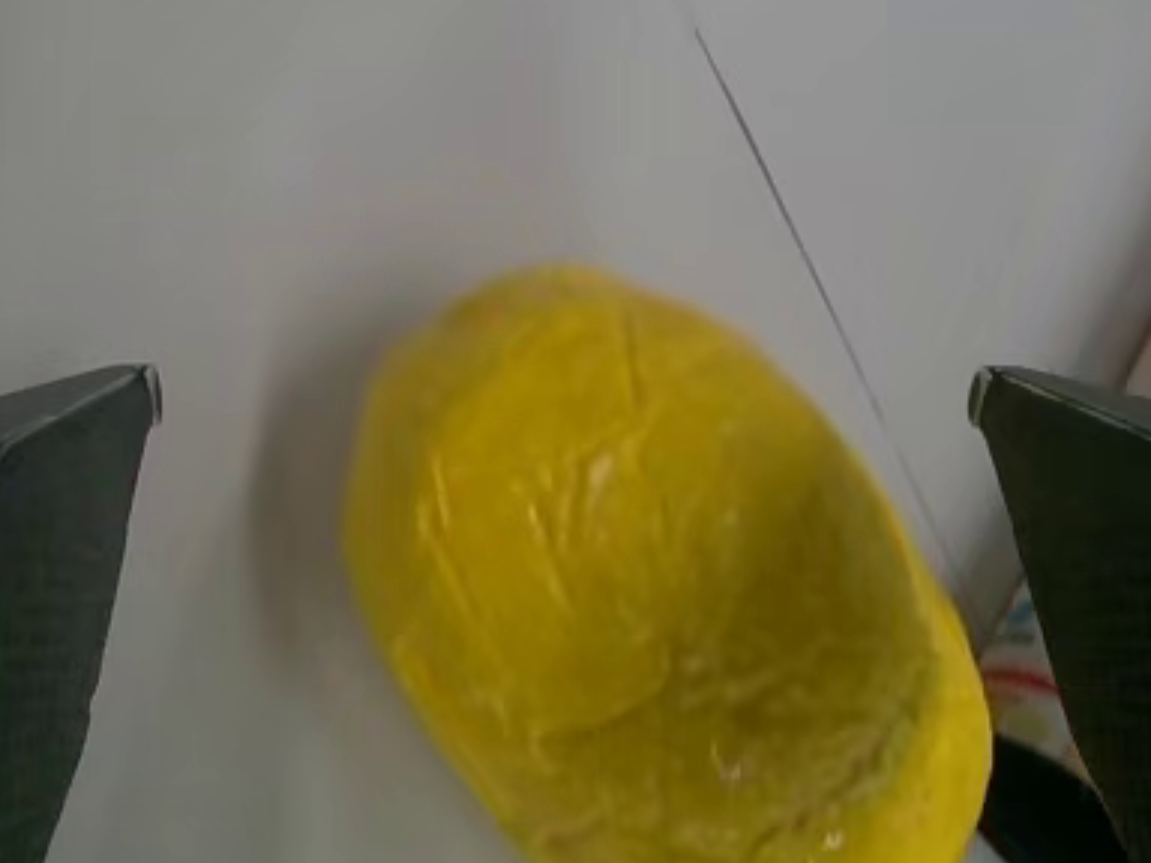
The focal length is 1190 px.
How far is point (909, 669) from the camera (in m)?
0.10
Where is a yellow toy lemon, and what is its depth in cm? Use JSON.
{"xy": [660, 630], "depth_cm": 9.8}
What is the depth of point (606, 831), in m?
0.09
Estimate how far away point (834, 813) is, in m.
0.09
